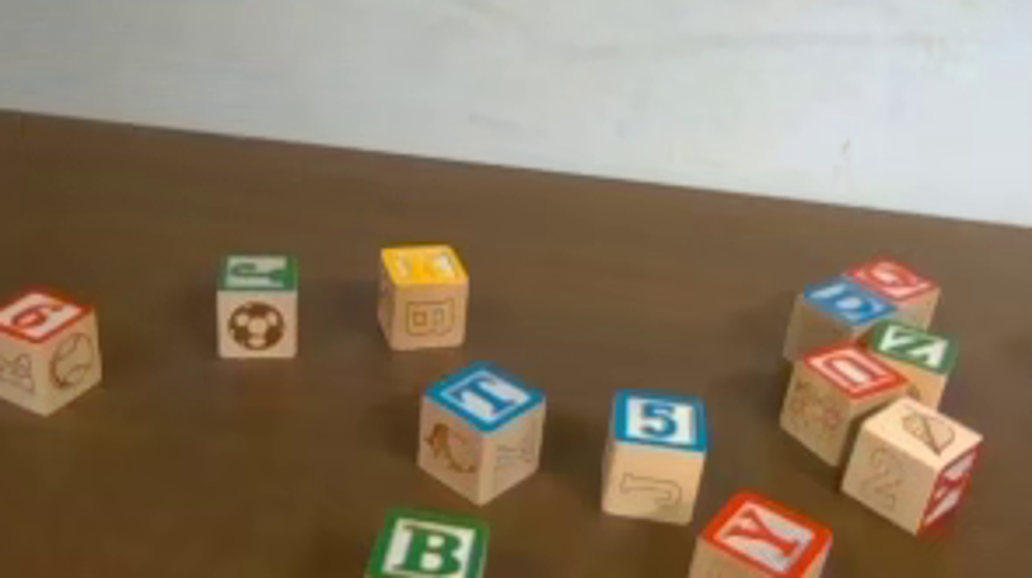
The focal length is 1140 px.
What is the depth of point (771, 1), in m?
0.571
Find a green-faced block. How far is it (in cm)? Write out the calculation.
Pixel: (425, 551)
Endpoints: (376, 540), (483, 559)
Span in the image = √((483 − 376)² + (559 − 540)²) = 109 px
True span ≈ 3.0 cm
Distance from the camera = focal length × true span ÷ span in the image = 1140 × 3.0 ÷ 109 = 31.4 cm
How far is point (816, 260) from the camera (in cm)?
55.8
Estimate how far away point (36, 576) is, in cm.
33.7
